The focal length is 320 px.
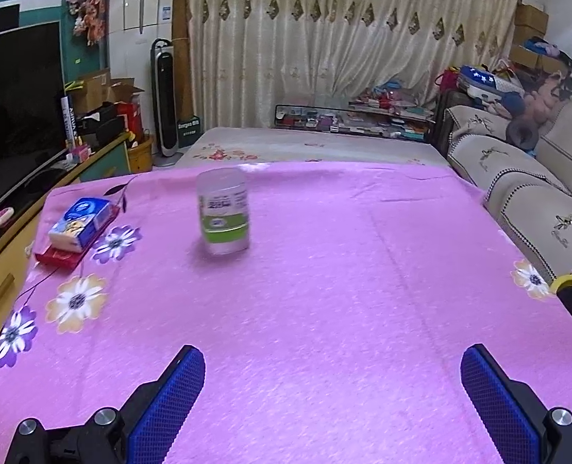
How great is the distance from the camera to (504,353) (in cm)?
19.9

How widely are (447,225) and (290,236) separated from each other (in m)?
0.19

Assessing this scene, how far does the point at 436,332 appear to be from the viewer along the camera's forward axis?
0.22 meters

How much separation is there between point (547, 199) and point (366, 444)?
138.3 centimetres

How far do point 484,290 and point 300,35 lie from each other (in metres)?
2.70

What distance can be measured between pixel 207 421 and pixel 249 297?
0.11m

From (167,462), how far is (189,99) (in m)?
2.85

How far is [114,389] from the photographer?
177 mm

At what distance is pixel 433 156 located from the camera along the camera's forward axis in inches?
80.85

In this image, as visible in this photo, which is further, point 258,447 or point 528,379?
point 528,379

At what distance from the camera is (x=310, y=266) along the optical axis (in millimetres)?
282

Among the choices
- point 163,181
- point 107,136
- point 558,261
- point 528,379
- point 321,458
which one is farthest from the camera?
point 107,136

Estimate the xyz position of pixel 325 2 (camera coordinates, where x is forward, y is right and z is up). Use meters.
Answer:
(2.110, 0.248, 1.923)

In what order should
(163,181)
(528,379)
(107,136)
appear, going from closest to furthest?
(528,379) < (163,181) < (107,136)

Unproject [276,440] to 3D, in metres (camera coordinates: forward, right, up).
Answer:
(0.157, -0.009, -0.121)

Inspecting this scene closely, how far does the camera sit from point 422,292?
25.7 centimetres

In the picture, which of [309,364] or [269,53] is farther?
[269,53]

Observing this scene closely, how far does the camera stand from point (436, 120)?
2232 millimetres

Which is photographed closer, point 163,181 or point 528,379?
point 528,379

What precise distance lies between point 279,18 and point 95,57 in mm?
1494

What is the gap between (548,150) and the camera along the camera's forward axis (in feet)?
4.82

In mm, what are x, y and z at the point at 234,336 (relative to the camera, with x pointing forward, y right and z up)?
(221, -39, -75)

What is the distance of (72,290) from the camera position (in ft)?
0.82
